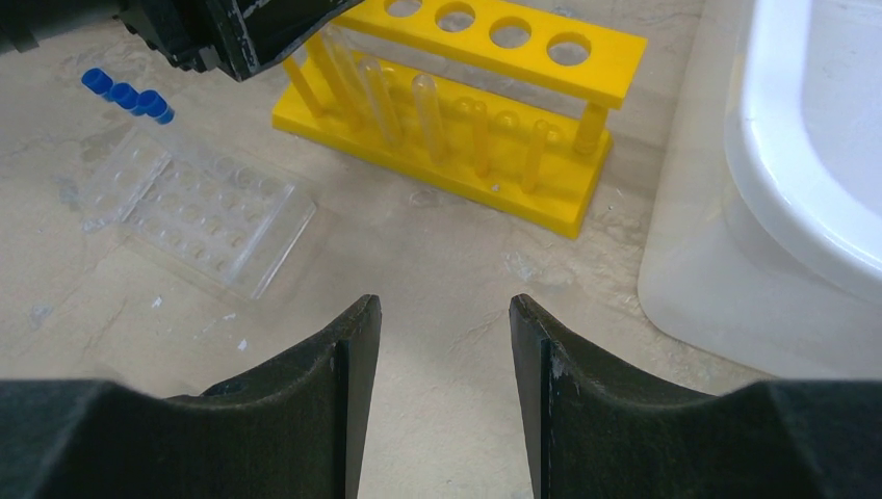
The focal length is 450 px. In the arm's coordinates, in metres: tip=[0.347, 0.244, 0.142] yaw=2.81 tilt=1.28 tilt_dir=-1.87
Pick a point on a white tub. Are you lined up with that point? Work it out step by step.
White tub: pixel (760, 285)
Where the gripper would land if lowered vertically: (470, 362)
Gap right in the picture ≈ 0.111 m
Gap up in the picture ≈ 0.007 m
Picture right, in the arm's axes = (cos(yaw), sin(yaw)) = (cos(2.81), sin(2.81)) = (-0.946, 0.326)
Picture up, in the arm's axes = (-sin(yaw), cos(yaw)) = (-0.326, -0.946)
Move = gap right × picture right + gap up × picture up = 0.111 × (-0.946, 0.326) + 0.007 × (-0.326, -0.946) = (-0.107, 0.030) m
Target = tip + move = (0.347, 0.244) + (-0.107, 0.030) = (0.240, 0.274) m
Distance to move = √((-0.107)² + 0.030²) = 0.111 m
Lined up (within 0.02 m)? 0.111 ≥ 0.02, so no
